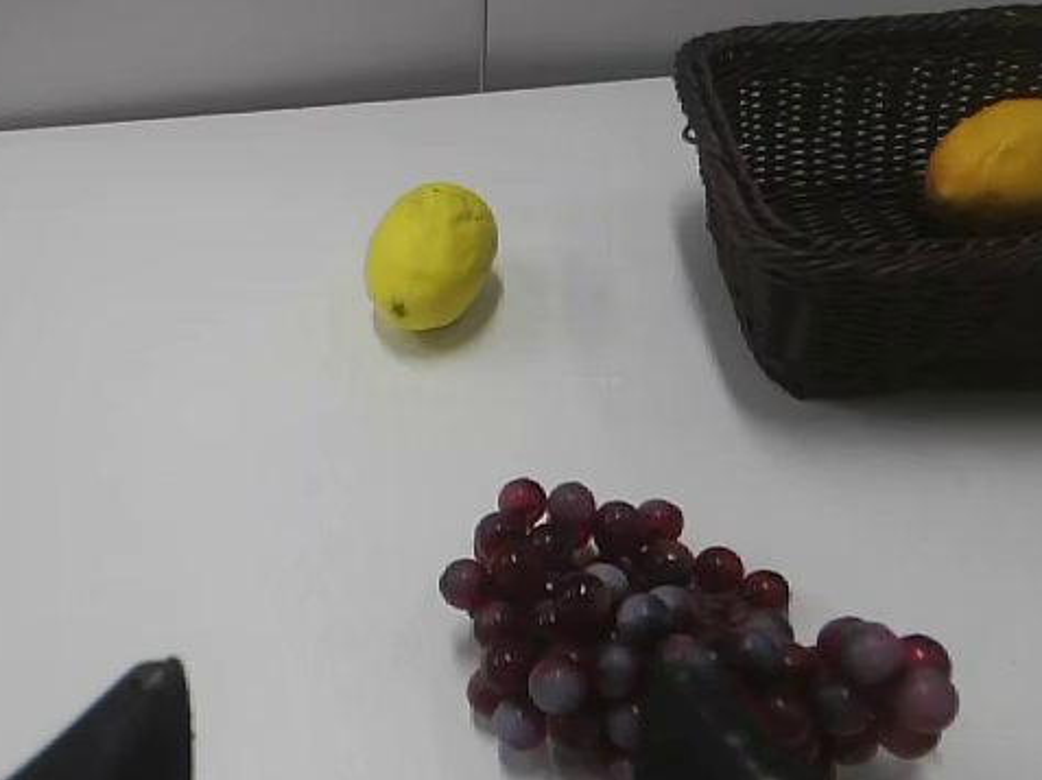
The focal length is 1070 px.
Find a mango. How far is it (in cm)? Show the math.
Pixel: (1010, 160)
Opposite edges: (1005, 101), (1005, 217)
Size in the image = 217 - 101 = 116 px
Actual size ~ 5.2 cm
Distance = focal length * actual size / size in the image = 1070 * 5.2 / 116 = 48.0 cm
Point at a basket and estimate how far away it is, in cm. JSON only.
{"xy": [881, 291], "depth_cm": 39.8}
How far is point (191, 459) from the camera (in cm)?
47.5
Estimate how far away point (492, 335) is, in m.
0.514
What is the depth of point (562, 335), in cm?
51.0
